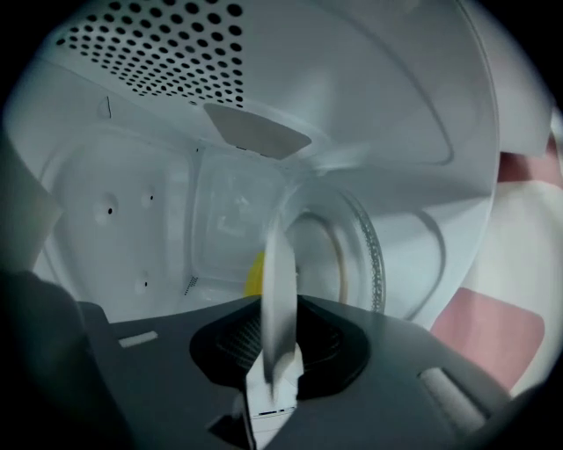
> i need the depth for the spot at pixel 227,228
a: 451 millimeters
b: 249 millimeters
b: 249 millimeters
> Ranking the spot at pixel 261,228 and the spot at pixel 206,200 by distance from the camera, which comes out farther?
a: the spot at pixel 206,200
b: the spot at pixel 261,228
b: the spot at pixel 261,228
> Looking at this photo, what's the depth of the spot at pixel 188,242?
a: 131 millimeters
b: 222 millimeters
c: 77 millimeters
b: 222 millimeters
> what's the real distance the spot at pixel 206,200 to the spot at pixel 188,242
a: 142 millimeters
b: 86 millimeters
b: 86 millimeters
